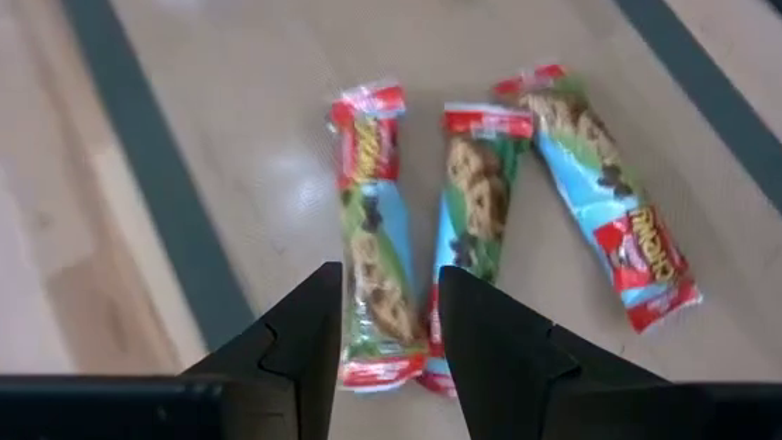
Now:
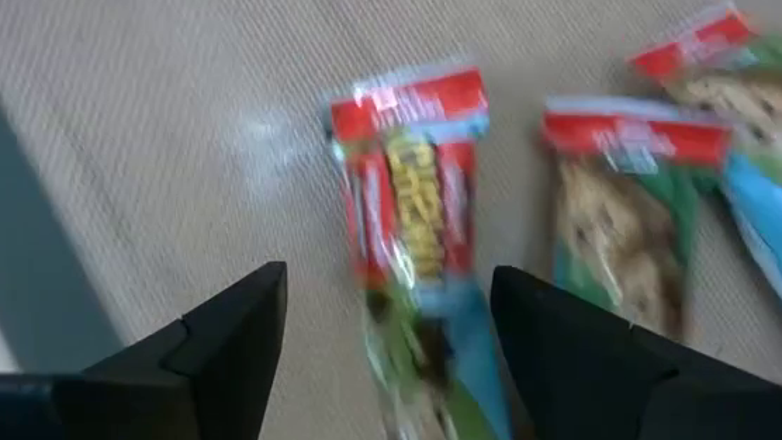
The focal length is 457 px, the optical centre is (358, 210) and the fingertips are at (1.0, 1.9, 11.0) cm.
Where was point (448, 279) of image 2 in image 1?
[380, 180]
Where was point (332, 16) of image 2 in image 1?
[326, 50]
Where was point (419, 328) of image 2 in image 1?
[364, 205]
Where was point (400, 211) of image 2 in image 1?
[359, 150]
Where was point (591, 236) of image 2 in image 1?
[459, 170]
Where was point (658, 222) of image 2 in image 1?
[493, 163]
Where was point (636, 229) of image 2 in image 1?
[481, 166]
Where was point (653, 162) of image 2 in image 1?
[494, 134]
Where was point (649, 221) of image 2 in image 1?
[488, 162]
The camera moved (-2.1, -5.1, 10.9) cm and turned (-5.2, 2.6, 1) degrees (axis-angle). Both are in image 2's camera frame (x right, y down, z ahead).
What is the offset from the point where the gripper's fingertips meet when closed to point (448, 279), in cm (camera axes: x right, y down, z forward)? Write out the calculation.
Match in image 1: (380, 180)
Lens distortion: small
With the camera's turn undone = (380, 180) rotated by (5.2, -2.6, -1) degrees = (358, 138)
Parallax in y = 138 - 279 = -141 px
Pixels from centre = 138 - 210 = -72 px
Depth = (focal length × move down - pixels from centre × move ahead) / parallax = (457 × (-5.1) - (-72) × 10.9) / (-141) = (-2330.7 - (-784.8)) / (-141) = -1545.9 / (-141) = 11.0 cm
Right of the camera = (x - centre x) × depth / focal length = (448 - 358) × 11.0 / 457 = 2.2 cm
Down from the camera = (y - centre y) × depth / focal length = (279 - 210) × 11.0 / 457 = 1.7 cm
From the fingertips = (right, down, depth) - fingertips = (2.2, 1.7, 11.0) - (1.0, 1.9, 11.0) = (1.2, -0.2, 0.0) cm
Between the fingers? yes
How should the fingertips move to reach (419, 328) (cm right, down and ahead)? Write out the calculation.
Match in image 1: (364, 205)
Lens distortion: small
With the camera's turn undone = (364, 205) rotated by (5.2, -2.6, -1) degrees = (343, 163)
Parallax in y = 163 - 328 = -165 px
Pixels from centre = 163 - 210 = -47 px
Depth = (focal length × move down - pixels from centre × move ahead) / parallax = (457 × (-5.1) - (-47) × 10.9) / (-165) = (-2330.7 - (-512.3)) / (-165) = -1818.4 / (-165) = 11.0 cm
Right of the camera = (x - centre x) × depth / focal length = (419 - 358) × 11.0 / 457 = 1.5 cm
Down from the camera = (y - centre y) × depth / focal length = (328 - 210) × 11.0 / 457 = 2.8 cm
From the fingertips = (right, down, depth) - fingertips = (1.5, 2.8, 11.0) - (1.0, 1.9, 11.0) = (0.5, 0.9, 0.0) cm
Between the fingers? yes
